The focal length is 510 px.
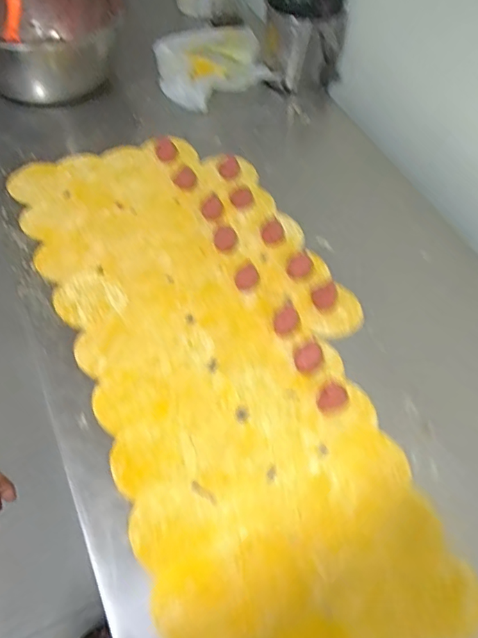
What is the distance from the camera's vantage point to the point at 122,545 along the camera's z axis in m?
0.47

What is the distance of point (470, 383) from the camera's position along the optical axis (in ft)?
1.92

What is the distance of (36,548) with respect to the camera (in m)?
1.17

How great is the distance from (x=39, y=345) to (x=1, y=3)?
22.94 inches

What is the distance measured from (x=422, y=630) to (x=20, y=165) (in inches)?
29.48

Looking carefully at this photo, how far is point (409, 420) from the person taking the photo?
0.56 metres

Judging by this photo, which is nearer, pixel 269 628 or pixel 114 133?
pixel 269 628

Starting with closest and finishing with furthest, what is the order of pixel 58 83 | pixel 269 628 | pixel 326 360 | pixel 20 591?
pixel 269 628 < pixel 326 360 < pixel 58 83 < pixel 20 591

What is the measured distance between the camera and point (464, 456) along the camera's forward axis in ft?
1.78

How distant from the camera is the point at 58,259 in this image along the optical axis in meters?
0.65

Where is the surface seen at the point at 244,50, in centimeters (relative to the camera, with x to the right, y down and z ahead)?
(1.1, -48.3, 91.5)

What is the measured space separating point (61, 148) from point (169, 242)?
312mm

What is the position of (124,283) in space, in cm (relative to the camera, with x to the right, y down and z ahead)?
(-14.6, -4.5, 64.8)

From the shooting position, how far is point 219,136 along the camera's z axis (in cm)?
84.5

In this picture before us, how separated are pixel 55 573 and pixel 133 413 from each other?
840 millimetres

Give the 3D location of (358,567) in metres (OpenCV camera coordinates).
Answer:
(0.112, 0.232, 0.476)

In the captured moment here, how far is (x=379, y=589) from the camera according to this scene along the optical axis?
18.33 inches

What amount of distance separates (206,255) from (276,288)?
10.8 centimetres

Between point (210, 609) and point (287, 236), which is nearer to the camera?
point (210, 609)

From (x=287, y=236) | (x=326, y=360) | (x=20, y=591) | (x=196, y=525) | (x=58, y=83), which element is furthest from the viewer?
(x=20, y=591)

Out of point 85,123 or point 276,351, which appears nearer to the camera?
point 276,351

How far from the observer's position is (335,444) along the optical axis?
1.789ft

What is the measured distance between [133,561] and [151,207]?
46.5 centimetres
